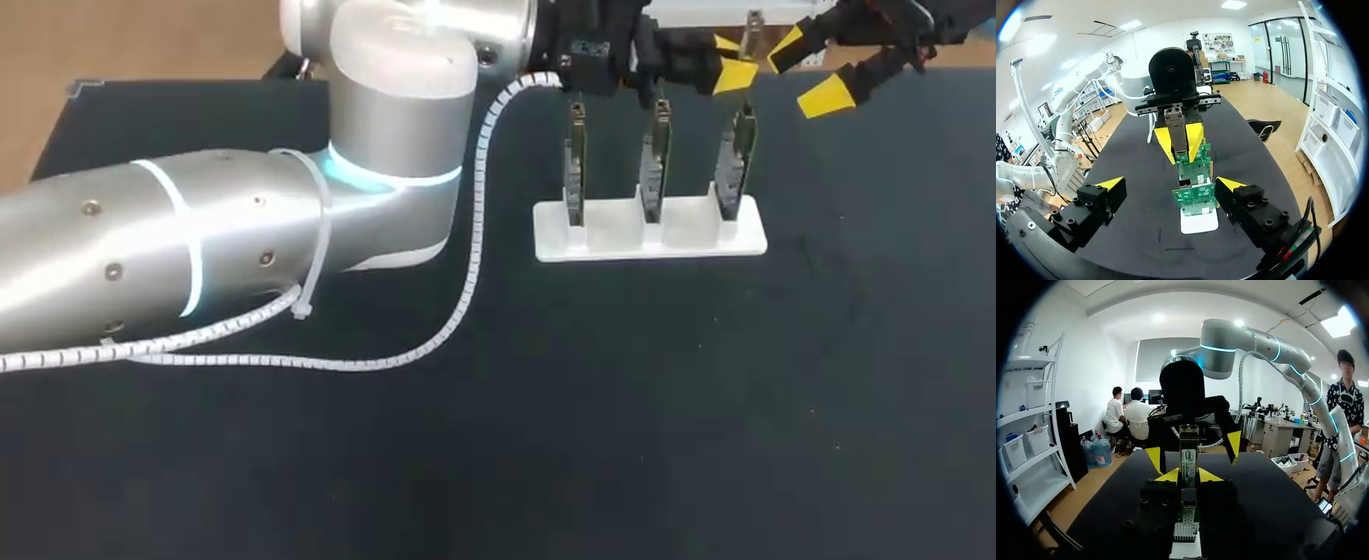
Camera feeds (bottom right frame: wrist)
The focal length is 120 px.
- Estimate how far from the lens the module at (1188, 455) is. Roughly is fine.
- 10 cm or so.
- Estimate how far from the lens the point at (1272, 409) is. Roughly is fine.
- 174 cm or so.
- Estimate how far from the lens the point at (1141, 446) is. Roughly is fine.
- 194 cm or so.
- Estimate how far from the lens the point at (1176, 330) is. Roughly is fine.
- 222 cm or so.
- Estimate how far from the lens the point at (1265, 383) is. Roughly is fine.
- 256 cm or so.
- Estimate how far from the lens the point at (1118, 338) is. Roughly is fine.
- 213 cm or so.
